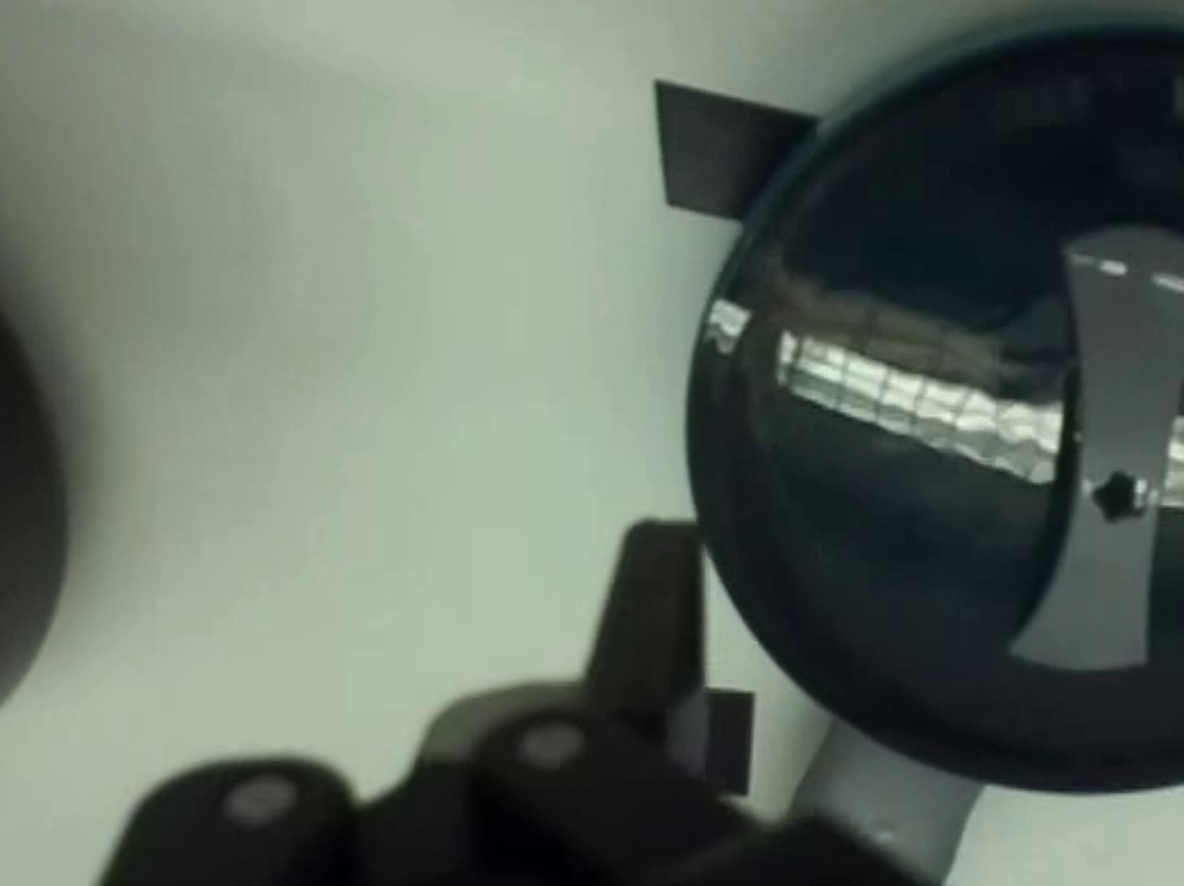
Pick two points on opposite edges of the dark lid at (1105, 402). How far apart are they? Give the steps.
Physical size ~ 10.8 cm
Edges: (1105, 30), (1105, 789)
Size in pixels = 789 - 30 = 759 px
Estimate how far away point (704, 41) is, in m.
0.231
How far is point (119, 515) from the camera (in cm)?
26.3
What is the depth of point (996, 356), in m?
0.214
